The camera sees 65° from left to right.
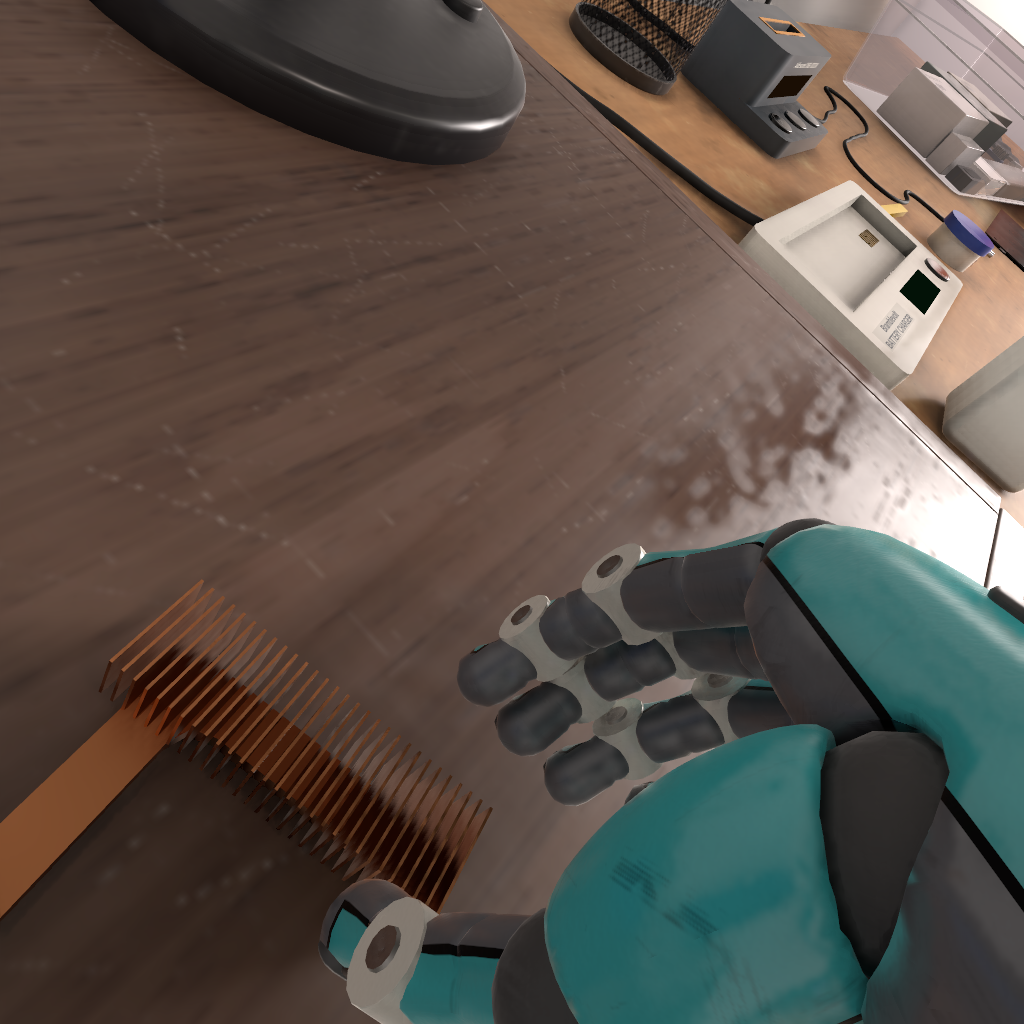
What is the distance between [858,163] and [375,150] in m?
0.636

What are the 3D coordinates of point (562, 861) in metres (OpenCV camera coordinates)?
(0.009, 0.061, 0.138)

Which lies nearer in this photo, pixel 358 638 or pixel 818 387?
pixel 358 638

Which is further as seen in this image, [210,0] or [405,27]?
[405,27]

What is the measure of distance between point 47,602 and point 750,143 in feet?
1.943

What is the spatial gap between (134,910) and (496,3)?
515 mm

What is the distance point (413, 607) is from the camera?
0.153 m

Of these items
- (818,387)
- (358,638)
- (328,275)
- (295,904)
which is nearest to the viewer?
(295,904)

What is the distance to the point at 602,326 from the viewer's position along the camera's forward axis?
9.95 inches

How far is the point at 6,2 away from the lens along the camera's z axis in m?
0.196

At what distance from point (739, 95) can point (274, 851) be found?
0.608 metres

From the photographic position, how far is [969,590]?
0.224ft

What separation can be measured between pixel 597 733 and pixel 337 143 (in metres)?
0.192

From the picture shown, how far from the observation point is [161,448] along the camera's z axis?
5.71 inches

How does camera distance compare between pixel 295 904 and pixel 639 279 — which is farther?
pixel 639 279

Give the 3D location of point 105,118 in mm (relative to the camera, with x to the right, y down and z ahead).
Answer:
(-97, -94, 190)

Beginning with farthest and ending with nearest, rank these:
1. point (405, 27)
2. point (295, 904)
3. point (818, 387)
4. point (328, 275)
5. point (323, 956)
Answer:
point (818, 387)
point (405, 27)
point (328, 275)
point (295, 904)
point (323, 956)

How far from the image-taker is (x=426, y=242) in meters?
0.229

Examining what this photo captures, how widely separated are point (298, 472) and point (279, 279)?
2.26 inches

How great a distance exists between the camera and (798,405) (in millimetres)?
292

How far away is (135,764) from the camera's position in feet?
0.362

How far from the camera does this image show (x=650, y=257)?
0.302m

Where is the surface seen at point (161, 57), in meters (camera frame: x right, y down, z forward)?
(-0.095, -0.123, 0.216)
